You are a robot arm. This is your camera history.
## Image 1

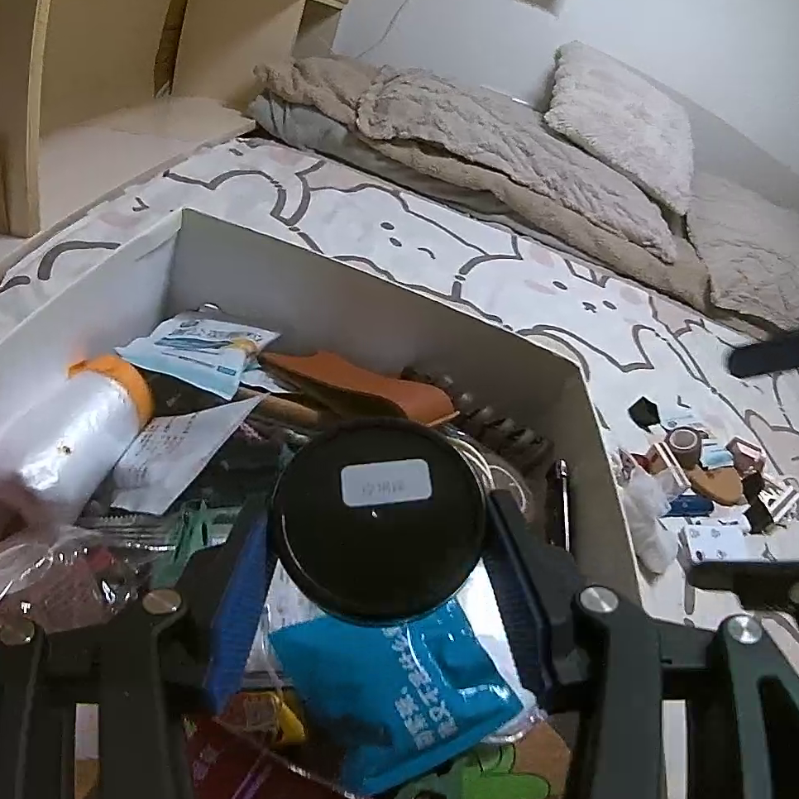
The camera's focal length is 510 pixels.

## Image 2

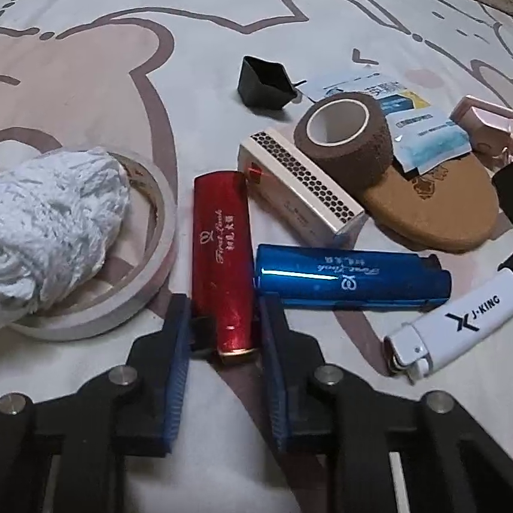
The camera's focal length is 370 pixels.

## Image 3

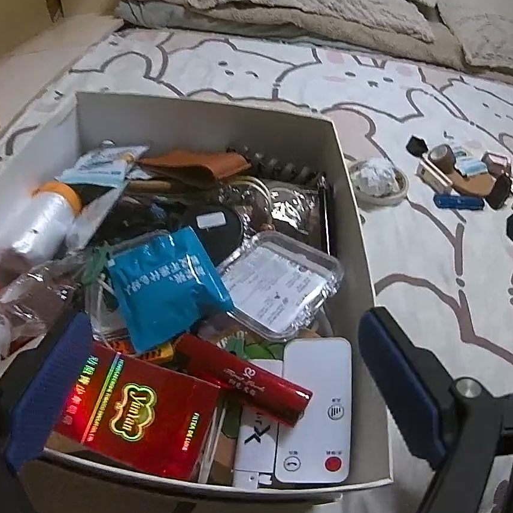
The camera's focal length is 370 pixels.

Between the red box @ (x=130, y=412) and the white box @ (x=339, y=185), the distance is 22.4 centimetres.
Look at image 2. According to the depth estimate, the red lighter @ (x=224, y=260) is 12.8 centimetres from the camera.
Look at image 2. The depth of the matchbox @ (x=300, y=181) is 14.0 centimetres.
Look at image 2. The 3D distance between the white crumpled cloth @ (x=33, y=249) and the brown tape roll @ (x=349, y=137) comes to 12.4 centimetres.
